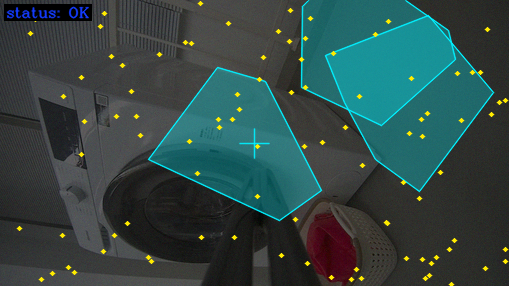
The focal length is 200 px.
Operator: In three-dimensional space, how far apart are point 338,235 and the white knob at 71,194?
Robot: 678 mm
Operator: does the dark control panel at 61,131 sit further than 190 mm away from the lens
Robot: yes
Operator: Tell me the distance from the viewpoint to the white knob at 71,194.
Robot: 466 mm
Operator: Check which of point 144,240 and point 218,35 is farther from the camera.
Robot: point 218,35
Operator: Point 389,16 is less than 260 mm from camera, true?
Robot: no
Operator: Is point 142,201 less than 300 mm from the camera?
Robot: no
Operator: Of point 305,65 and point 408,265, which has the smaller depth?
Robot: point 408,265
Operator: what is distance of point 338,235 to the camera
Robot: 510 mm
